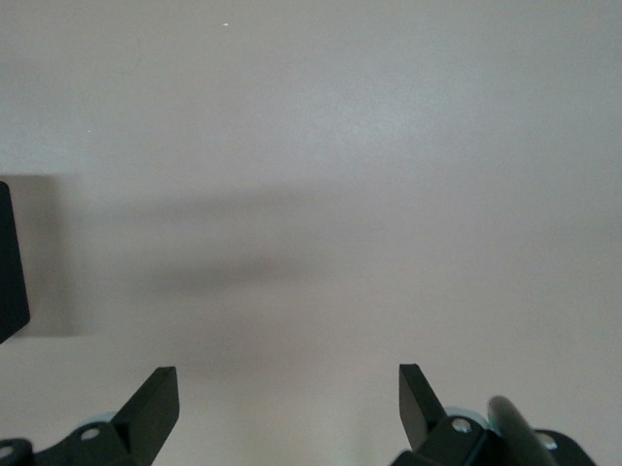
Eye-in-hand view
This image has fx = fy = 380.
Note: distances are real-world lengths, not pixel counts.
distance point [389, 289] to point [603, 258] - 32.7 cm
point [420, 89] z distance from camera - 51.2 cm
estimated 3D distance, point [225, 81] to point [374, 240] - 30.6 cm
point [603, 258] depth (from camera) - 56.4 cm
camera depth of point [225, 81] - 51.0 cm
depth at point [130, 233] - 55.5 cm
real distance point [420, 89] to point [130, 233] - 46.3 cm
